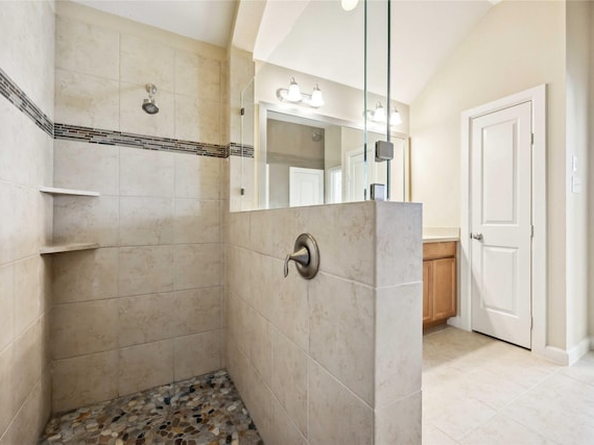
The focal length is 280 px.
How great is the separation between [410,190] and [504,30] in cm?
154

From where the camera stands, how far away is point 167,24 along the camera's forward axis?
5.81 feet

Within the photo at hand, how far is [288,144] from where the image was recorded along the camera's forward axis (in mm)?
1561

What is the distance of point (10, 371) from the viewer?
1074 mm

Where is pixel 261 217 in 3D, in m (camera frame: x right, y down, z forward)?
(-0.17, -0.02, 1.34)

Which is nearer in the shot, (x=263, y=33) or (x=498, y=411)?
(x=498, y=411)

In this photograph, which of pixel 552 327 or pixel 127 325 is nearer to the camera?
pixel 127 325

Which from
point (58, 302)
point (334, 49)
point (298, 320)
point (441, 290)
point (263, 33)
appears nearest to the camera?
point (298, 320)

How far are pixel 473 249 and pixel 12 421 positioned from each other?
10.3 feet

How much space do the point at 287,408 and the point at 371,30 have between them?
1.36 metres

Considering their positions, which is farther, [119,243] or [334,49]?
[119,243]

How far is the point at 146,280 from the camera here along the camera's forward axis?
177 cm

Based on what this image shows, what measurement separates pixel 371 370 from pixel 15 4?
1.84m

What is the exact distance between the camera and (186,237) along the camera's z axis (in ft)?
6.16

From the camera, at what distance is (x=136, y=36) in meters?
1.73

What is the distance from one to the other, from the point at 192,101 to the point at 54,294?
1.41m

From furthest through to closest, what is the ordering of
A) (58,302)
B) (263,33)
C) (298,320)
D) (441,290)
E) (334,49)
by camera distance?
(441,290)
(263,33)
(58,302)
(334,49)
(298,320)

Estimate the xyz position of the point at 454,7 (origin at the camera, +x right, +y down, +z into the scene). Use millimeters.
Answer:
(1348, -1839, 2407)

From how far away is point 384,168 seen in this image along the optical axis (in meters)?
0.86

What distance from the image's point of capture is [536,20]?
2.13 meters

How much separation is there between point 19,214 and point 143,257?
694 millimetres

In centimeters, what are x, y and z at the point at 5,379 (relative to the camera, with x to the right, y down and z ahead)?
(-108, 59, 104)

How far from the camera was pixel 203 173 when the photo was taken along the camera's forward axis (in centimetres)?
192
